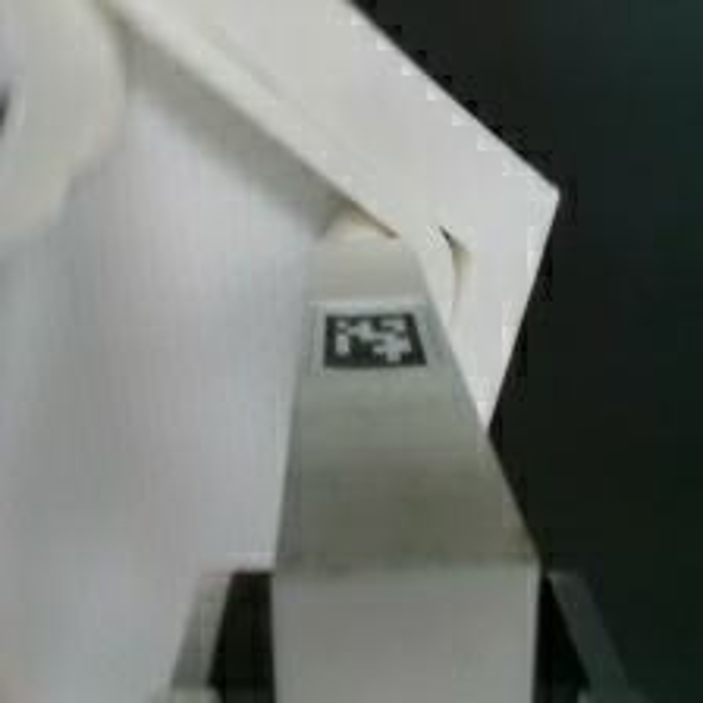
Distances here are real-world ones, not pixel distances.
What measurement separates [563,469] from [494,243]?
0.253 ft

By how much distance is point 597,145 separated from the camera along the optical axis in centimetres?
18.1

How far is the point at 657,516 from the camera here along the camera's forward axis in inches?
8.22

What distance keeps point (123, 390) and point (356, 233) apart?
0.095 meters

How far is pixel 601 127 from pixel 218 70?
134 mm

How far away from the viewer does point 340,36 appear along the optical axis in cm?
14.4

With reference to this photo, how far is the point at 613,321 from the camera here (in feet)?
0.634

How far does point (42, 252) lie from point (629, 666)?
25.5 centimetres

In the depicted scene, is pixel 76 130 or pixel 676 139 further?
pixel 676 139

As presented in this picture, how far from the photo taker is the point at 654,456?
204mm

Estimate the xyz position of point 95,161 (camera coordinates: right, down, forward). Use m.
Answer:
(-0.088, -0.035, 0.168)

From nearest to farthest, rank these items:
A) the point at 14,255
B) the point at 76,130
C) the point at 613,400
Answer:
the point at 76,130, the point at 14,255, the point at 613,400

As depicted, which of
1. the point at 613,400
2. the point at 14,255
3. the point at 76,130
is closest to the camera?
the point at 76,130

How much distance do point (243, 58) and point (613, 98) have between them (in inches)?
5.12

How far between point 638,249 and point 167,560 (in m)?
0.195

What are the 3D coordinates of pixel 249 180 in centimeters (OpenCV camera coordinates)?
(-3.8, -3.3, 17.4)

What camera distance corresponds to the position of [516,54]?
175 mm

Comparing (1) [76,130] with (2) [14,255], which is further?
(2) [14,255]

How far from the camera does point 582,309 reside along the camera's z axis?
192 mm

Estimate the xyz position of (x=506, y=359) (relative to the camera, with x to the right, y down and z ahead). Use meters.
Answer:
(0.049, 0.002, 0.162)

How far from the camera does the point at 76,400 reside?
0.184 m

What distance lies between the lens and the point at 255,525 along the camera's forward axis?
19.7cm

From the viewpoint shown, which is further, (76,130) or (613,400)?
(613,400)
